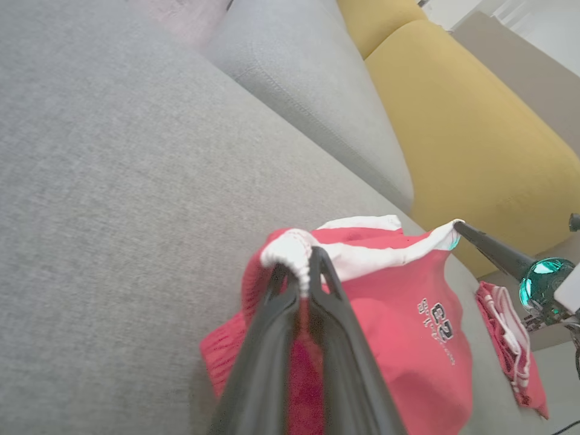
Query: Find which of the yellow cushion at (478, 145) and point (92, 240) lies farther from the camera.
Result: The yellow cushion at (478, 145) is deeper.
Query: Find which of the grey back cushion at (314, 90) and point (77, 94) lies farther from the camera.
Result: The grey back cushion at (314, 90) is deeper.
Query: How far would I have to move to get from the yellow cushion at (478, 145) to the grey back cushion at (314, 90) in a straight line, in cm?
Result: 48.6cm or so.
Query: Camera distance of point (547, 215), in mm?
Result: I'd say 664mm.
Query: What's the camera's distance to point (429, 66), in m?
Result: I'd say 1.082m.
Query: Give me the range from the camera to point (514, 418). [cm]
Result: Somewhere near 35.0cm.
